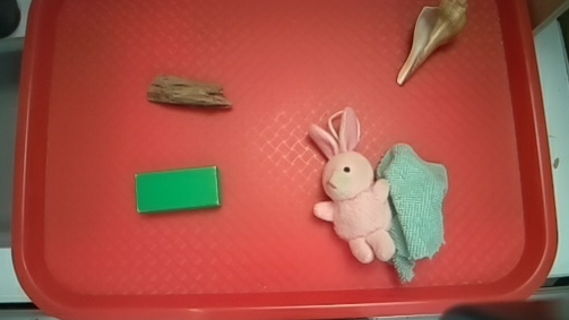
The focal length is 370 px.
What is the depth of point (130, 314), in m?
0.270
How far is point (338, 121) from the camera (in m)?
0.299
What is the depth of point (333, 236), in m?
0.291
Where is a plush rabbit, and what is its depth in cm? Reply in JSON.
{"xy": [350, 195], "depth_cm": 27.0}
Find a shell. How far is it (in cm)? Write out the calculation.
Position in the image: (431, 36)
Edge pixels: (416, 21), (440, 47)
Apparent size = √((440 - 416)² + (47 - 21)²) = 35 px
Actual size ≈ 2.9 cm
Distance = focal length × actual size / apparent size = 370 × 2.9 / 35 = 30.7 cm
